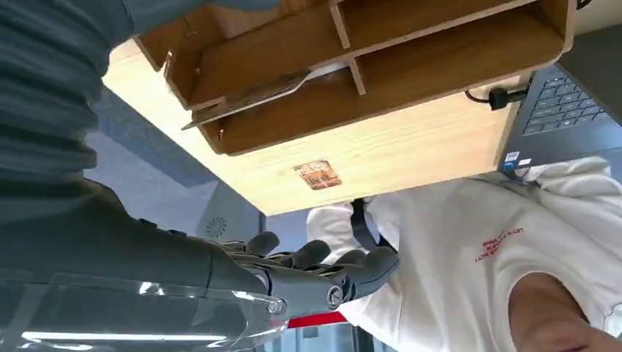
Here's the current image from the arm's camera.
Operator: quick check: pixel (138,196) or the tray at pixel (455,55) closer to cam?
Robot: tray at pixel (455,55)
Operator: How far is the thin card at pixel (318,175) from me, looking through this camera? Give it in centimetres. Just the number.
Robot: 51.8
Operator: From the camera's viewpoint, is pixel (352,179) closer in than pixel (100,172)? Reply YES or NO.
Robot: YES
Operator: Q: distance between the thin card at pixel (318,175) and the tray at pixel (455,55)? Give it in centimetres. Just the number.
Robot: 35.9
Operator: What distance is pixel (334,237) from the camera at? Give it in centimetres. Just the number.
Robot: 73.3
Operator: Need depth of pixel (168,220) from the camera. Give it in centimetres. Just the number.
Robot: 251.6
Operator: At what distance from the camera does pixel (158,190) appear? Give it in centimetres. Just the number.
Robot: 208.7
